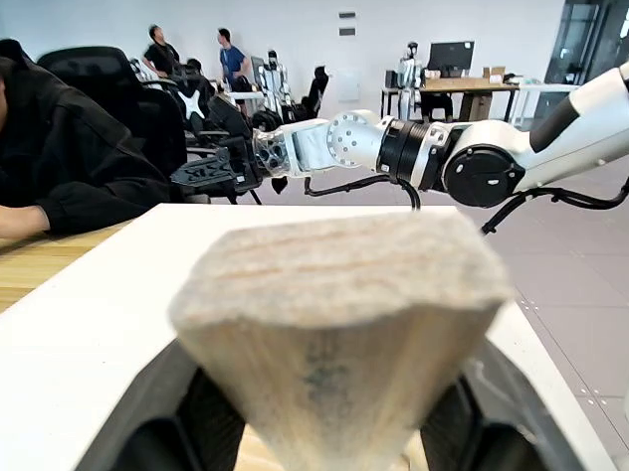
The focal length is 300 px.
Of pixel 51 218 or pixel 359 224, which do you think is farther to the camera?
pixel 51 218

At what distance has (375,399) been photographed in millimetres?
60

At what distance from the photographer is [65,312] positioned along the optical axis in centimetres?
37.8

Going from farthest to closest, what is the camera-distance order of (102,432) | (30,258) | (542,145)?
(30,258) → (542,145) → (102,432)

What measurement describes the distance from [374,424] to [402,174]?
0.314m

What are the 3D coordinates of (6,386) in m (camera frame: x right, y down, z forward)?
(-0.302, 0.148, 0.288)

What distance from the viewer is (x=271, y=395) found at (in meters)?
0.061

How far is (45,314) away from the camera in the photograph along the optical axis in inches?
14.78

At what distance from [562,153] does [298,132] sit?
0.265 meters

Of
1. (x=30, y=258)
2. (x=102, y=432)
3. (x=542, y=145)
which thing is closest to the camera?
(x=102, y=432)

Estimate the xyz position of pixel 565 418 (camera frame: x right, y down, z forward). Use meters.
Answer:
(0.212, 0.155, 0.236)

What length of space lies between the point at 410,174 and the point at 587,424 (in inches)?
10.90

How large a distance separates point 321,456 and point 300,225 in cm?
5.7

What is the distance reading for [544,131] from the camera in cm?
27.4

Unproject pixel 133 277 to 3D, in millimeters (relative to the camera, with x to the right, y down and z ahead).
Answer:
(-258, 61, 437)

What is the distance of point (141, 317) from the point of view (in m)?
0.367

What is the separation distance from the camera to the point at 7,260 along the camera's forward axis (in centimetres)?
51.2

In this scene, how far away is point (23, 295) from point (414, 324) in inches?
22.54

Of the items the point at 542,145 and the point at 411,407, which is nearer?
the point at 411,407

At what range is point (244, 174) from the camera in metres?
0.373

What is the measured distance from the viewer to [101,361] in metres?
0.314

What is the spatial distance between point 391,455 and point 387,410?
0.069ft

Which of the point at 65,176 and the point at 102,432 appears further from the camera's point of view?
the point at 65,176
